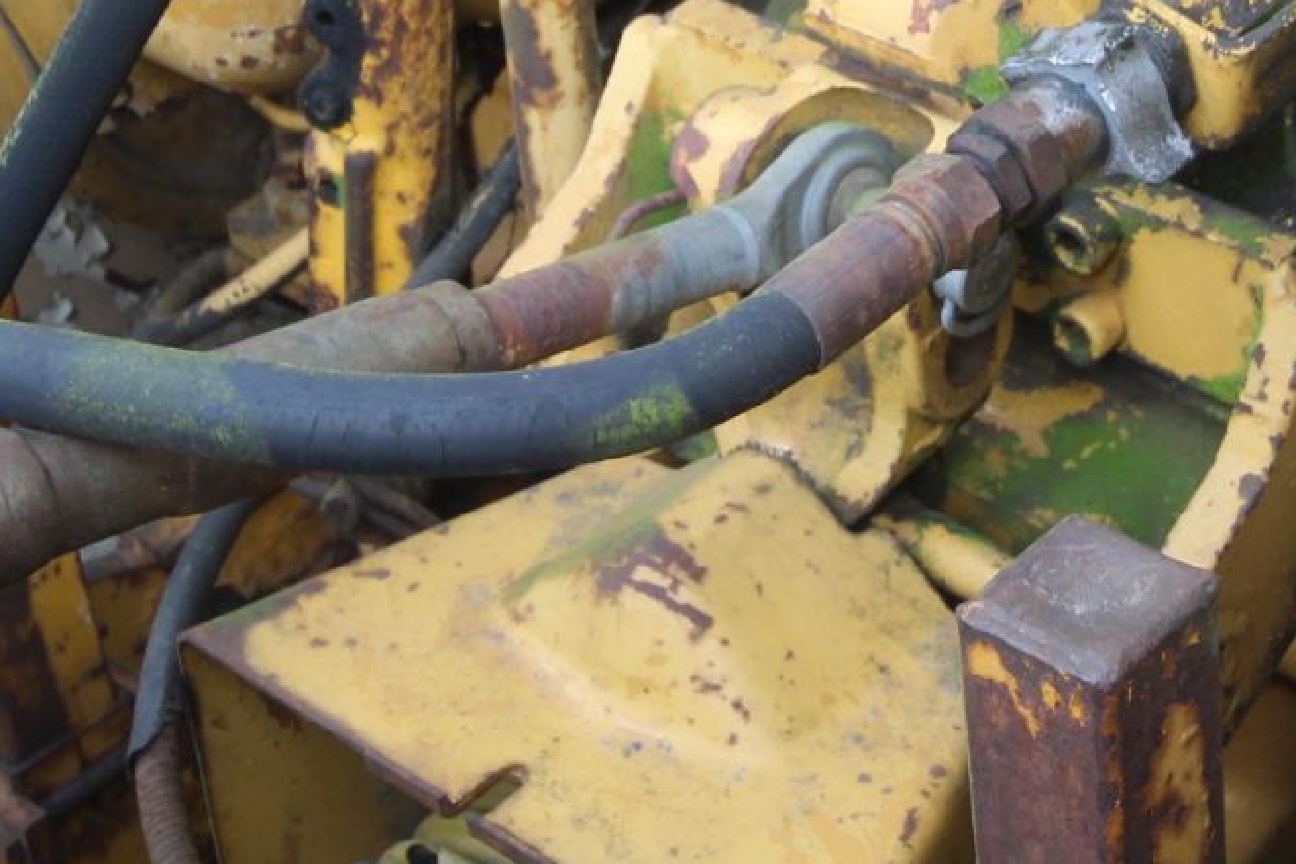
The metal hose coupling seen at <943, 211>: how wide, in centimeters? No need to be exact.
Best guess: 3cm.

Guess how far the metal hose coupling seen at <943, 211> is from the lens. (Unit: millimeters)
I'd say 1215mm.

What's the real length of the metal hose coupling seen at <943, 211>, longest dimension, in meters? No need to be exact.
About 0.11m.

